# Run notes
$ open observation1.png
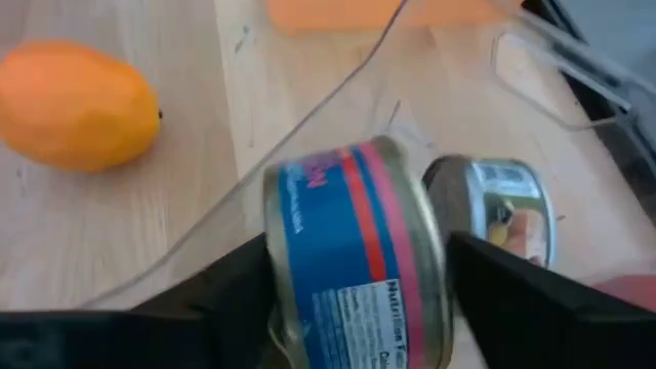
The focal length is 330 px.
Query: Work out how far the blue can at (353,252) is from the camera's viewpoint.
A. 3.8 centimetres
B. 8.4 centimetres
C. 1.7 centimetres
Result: B
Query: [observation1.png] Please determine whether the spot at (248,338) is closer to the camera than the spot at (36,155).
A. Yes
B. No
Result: A
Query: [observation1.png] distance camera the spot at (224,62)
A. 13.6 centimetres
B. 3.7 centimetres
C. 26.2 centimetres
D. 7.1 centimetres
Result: C
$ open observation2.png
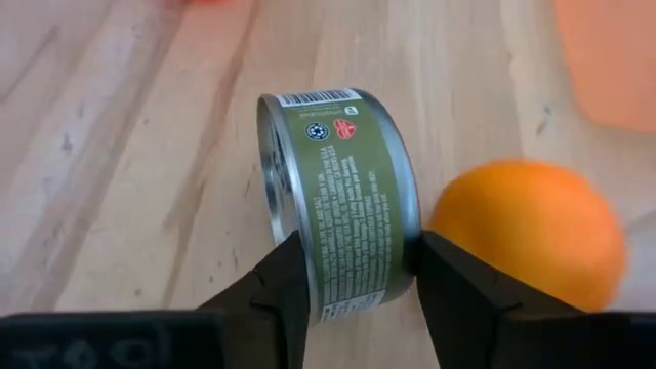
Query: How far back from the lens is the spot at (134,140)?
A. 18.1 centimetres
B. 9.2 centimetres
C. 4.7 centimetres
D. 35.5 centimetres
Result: A
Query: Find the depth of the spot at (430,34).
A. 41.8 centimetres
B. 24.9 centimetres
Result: B
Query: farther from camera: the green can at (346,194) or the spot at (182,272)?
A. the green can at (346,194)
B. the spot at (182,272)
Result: B
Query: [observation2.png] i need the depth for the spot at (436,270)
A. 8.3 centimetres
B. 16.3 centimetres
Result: A
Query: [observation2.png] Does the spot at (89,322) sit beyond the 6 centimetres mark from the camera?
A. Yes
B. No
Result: B
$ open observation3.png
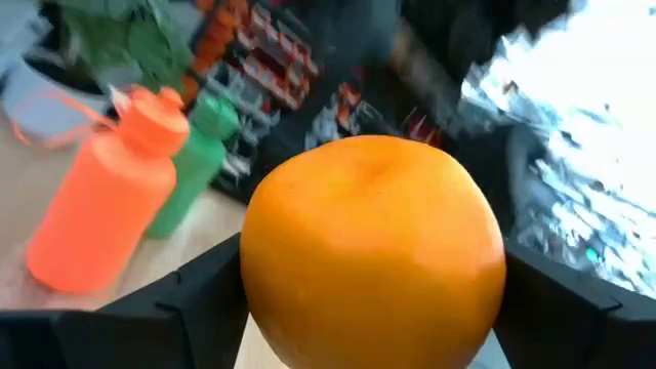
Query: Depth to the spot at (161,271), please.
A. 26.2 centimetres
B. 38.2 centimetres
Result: B
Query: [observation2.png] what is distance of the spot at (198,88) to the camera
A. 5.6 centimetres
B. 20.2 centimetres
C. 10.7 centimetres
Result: B
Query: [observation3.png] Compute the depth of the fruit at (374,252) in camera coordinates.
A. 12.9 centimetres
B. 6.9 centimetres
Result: B
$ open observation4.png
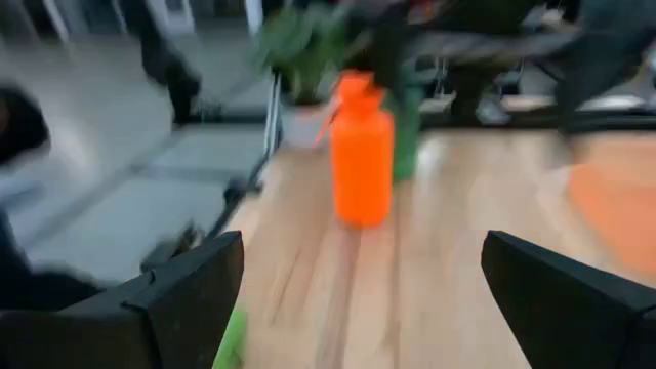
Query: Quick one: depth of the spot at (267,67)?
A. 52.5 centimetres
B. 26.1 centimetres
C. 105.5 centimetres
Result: A
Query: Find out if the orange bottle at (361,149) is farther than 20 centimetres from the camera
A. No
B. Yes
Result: B
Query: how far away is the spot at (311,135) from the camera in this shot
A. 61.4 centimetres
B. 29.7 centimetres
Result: A
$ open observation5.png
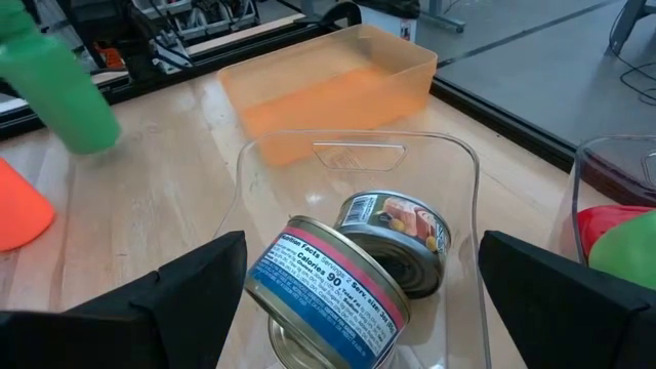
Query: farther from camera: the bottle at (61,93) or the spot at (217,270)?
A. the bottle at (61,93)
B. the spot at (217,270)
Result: A
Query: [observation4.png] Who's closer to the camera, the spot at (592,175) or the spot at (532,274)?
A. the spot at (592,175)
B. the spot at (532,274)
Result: B
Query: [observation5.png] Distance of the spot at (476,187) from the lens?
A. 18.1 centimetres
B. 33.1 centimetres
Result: B
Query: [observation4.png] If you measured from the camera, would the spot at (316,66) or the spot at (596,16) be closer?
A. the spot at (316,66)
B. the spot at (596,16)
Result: B
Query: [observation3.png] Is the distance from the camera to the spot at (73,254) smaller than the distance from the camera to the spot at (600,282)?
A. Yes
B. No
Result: B
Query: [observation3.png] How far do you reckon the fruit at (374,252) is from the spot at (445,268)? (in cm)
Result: 1.6 centimetres
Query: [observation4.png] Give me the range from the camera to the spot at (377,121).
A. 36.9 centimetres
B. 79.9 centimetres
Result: A
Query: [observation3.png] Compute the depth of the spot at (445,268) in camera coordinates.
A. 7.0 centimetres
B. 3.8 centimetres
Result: A
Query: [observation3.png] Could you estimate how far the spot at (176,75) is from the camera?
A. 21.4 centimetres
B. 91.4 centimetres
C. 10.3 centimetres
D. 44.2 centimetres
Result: D
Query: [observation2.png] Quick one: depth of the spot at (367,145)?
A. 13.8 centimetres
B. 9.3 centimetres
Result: B
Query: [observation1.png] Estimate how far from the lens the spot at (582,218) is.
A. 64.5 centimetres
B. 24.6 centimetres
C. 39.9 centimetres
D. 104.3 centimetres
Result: B
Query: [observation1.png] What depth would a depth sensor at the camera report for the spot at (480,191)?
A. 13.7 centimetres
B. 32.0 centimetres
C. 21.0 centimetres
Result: A
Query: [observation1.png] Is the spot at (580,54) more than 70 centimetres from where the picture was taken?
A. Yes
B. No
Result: B
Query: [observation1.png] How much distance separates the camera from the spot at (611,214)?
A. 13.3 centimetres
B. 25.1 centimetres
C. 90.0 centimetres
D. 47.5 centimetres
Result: B
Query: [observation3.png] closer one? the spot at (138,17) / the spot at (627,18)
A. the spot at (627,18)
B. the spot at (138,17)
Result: B
